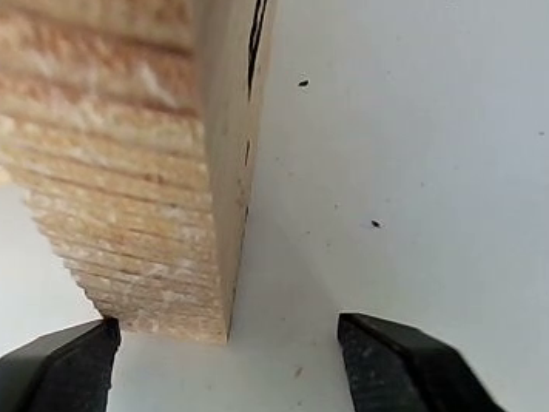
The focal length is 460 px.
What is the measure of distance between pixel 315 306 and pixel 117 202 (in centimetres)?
5.8

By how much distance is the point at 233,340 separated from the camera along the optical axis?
101mm

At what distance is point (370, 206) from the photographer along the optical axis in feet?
0.392

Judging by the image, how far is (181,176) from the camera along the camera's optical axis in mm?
57

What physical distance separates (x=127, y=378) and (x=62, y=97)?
0.065 m

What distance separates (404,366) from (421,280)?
0.041 metres

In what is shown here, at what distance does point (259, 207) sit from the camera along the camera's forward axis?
12.0cm

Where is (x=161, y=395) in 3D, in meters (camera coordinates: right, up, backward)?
(-0.024, -0.040, -0.092)

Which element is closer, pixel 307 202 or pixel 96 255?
pixel 96 255

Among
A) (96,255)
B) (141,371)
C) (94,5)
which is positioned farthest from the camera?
(141,371)

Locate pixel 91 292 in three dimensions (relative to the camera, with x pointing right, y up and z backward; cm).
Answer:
(-3.3, -1.5, -8.1)

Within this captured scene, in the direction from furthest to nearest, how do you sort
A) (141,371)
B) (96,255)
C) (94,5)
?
(141,371), (96,255), (94,5)

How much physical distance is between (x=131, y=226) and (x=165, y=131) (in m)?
0.017

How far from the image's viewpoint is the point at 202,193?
0.193 feet

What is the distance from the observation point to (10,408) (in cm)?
5.4

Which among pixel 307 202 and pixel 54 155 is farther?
pixel 307 202

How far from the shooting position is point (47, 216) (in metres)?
0.065

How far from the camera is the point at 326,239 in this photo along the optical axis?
114mm

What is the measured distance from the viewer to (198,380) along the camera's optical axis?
0.310 ft

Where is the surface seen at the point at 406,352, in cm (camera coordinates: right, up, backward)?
(2.0, -2.2, -7.1)

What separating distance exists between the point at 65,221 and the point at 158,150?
2.1 centimetres

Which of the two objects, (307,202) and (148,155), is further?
(307,202)
